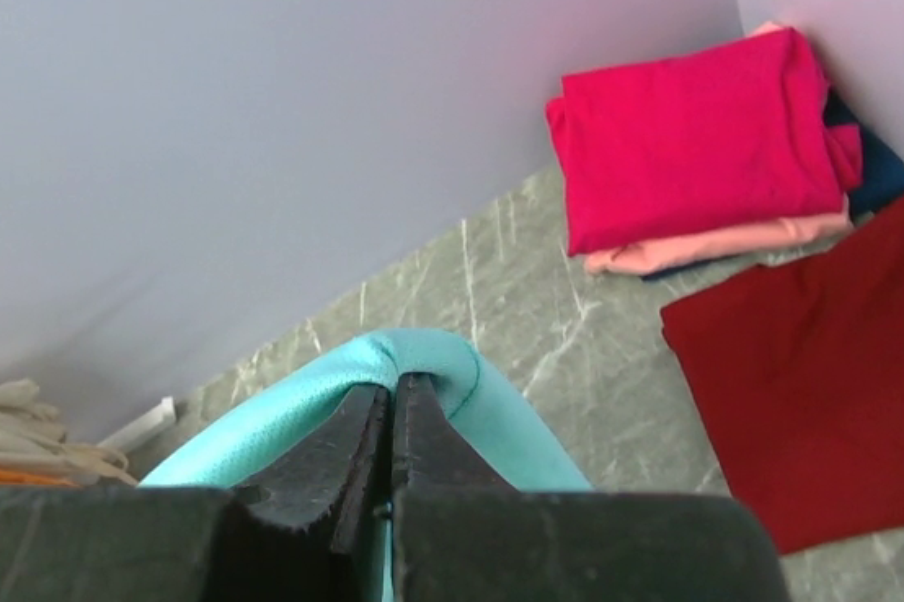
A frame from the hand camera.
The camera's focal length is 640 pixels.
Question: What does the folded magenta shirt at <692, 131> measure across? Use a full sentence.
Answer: The width across the folded magenta shirt at <692, 131> works out to 22.4 cm.

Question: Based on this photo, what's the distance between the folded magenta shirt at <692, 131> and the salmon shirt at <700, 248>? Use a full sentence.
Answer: Going straight from the folded magenta shirt at <692, 131> to the salmon shirt at <700, 248> covers 10.3 cm.

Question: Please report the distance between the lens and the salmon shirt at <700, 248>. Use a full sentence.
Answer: The camera is separated from the salmon shirt at <700, 248> by 56.8 cm.

